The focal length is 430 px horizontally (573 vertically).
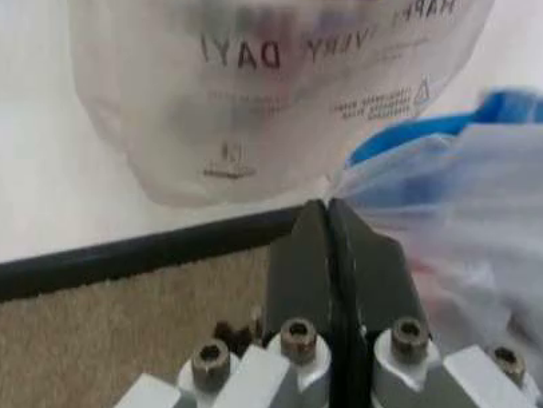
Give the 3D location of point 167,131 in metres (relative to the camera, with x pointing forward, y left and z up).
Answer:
(0.314, 0.072, 0.038)

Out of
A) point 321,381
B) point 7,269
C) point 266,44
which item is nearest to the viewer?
point 321,381

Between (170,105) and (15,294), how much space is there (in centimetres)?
28.4

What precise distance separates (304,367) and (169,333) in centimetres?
43.3

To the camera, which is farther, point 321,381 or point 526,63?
point 526,63

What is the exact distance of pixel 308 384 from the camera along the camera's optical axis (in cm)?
8.7

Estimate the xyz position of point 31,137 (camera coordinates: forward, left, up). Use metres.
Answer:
(0.341, 0.182, 0.038)

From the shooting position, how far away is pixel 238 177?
1.080ft

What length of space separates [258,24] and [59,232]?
26.7 centimetres

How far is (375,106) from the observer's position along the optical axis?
366mm

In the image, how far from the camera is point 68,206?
15.98 inches

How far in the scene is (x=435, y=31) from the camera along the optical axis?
355 millimetres

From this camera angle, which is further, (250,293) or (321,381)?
(250,293)

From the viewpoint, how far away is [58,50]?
0.987 ft

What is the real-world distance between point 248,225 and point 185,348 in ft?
0.43

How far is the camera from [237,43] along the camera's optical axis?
280 millimetres

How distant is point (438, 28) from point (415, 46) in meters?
0.02

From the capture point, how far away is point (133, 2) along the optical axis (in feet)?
0.86

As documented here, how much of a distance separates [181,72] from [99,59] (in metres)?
0.05

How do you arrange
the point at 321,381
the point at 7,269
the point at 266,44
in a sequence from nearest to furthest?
1. the point at 321,381
2. the point at 266,44
3. the point at 7,269

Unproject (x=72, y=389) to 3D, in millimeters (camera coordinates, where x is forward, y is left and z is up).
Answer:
(448, 203, -143)

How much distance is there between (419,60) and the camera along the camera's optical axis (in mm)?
365

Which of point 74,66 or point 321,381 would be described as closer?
point 321,381
